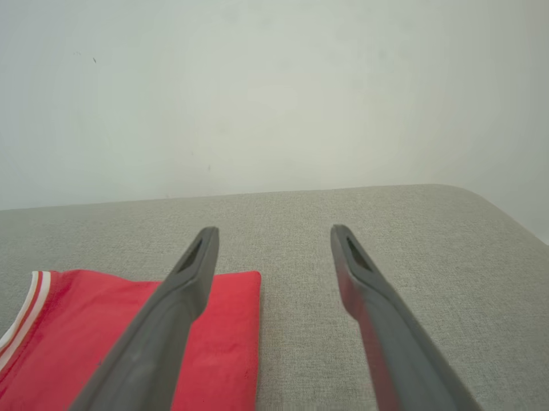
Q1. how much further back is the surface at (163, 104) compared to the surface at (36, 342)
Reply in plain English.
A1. About 39.5cm.

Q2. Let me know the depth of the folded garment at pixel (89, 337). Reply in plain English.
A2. The folded garment at pixel (89, 337) sits about 21.7cm away.

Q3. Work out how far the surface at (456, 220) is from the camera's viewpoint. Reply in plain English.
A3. The depth is 37.4cm.

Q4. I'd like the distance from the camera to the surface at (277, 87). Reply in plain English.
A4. Close to 58.7cm.

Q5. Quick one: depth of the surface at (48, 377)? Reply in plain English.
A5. The depth is 19.1cm.

